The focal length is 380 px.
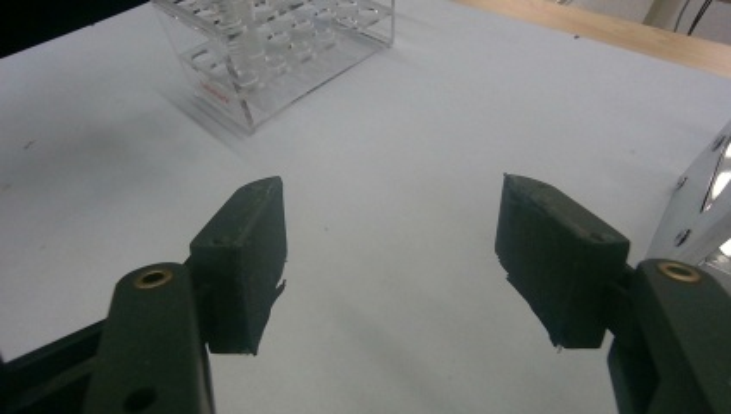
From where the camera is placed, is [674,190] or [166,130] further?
[166,130]

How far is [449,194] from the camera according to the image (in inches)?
8.71

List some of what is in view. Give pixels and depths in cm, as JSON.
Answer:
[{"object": "table", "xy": [406, 130], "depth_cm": 25.9}]

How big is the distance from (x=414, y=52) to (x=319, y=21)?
8.4 cm

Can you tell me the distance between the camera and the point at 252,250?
77mm

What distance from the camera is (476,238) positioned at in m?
0.201

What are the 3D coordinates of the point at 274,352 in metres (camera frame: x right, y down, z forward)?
(-0.041, 0.066, 0.169)

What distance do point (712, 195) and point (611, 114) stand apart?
122mm

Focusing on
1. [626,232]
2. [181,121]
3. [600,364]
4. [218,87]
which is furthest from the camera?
[181,121]

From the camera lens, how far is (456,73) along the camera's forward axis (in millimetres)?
299

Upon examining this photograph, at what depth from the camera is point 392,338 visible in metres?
0.170

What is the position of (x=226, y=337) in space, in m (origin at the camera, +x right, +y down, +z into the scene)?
(-0.027, 0.026, 0.074)

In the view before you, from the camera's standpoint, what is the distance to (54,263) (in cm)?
20.5

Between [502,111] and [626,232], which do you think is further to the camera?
[502,111]

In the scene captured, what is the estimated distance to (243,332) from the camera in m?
0.074

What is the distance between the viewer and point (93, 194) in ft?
0.772

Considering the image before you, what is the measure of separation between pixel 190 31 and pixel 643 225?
0.284m

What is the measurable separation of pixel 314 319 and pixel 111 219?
0.466 feet
